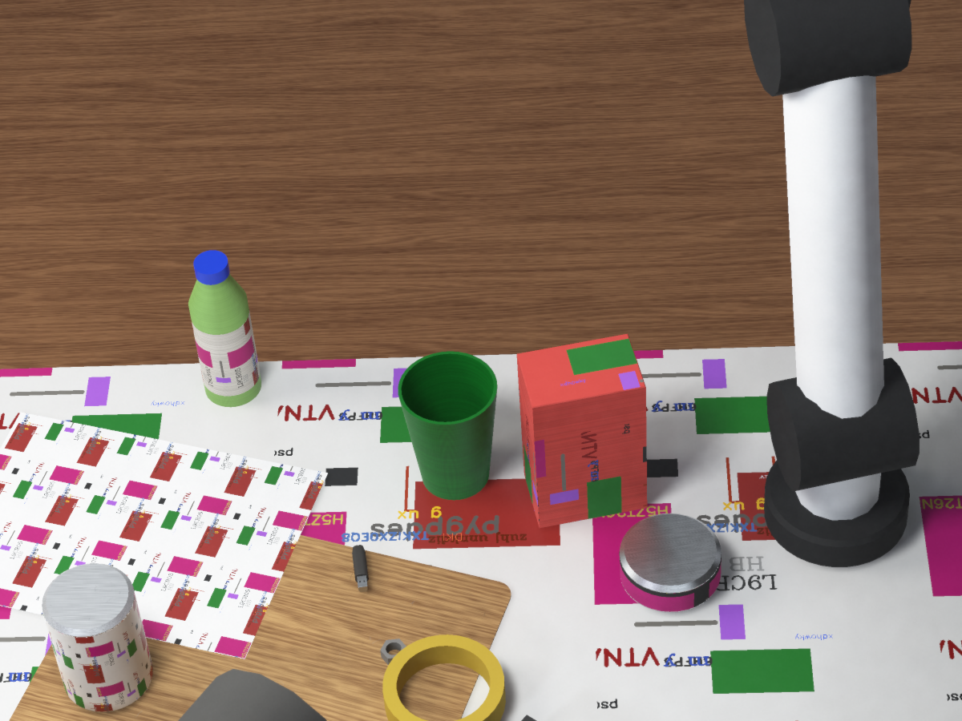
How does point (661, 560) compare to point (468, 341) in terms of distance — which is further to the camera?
point (468, 341)

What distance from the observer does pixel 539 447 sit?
2.131 m

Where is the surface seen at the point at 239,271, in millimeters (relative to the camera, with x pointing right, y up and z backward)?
(-316, 117, -3344)

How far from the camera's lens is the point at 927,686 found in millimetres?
2072

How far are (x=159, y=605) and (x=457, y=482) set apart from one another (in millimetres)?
275

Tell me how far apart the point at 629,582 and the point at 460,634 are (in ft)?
0.483

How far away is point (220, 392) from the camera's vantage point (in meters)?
2.311

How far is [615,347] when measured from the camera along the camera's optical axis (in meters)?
2.135

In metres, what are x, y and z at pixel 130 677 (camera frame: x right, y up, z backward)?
(-0.284, -0.257, -2.074)

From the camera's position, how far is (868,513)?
2.153 m

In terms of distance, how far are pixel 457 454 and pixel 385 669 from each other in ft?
0.645

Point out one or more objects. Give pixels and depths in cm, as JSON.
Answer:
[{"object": "box", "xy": [584, 429], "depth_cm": 212.6}, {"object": "cup", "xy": [450, 420], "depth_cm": 224.8}]

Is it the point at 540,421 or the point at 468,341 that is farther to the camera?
the point at 468,341

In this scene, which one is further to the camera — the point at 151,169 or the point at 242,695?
the point at 151,169

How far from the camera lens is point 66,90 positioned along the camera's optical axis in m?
3.612

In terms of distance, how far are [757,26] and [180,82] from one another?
1807 millimetres

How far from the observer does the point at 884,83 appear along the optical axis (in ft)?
11.579

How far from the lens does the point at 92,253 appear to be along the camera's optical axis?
338.1cm
